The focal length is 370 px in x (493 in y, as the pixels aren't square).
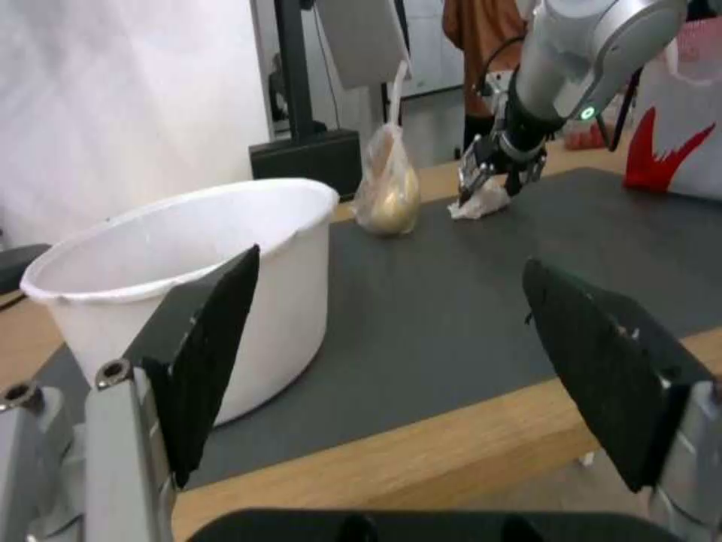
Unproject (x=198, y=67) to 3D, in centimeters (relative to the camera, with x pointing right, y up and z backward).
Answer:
(-31.8, 30.3, -71.6)

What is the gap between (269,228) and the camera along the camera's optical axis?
0.389m

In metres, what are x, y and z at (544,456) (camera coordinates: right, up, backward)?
(0.114, -0.085, -0.224)

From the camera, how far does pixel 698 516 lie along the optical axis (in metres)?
0.073

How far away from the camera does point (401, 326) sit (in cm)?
33.0

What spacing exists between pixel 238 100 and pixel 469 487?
28.09 inches

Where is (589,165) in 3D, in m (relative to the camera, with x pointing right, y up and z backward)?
(0.422, 0.147, -0.668)

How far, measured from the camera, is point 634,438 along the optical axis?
0.278 ft

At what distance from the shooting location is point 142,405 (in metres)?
0.073

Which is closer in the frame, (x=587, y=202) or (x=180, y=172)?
(x=587, y=202)

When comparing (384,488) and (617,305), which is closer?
(617,305)

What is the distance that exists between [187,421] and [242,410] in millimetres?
181

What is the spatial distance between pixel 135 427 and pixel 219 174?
0.770m

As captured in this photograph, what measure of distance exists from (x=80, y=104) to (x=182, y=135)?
0.587 feet

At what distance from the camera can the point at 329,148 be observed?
66.0 centimetres

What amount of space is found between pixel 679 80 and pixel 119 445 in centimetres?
61.3

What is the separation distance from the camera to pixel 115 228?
344 mm

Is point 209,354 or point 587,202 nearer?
point 209,354

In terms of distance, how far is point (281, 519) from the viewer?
55mm

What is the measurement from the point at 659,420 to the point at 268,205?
0.360 meters

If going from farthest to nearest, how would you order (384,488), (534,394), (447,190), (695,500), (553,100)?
1. (447,190)
2. (553,100)
3. (534,394)
4. (384,488)
5. (695,500)

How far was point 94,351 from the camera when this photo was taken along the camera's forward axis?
0.735ft

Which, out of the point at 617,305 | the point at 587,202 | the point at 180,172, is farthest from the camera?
the point at 180,172
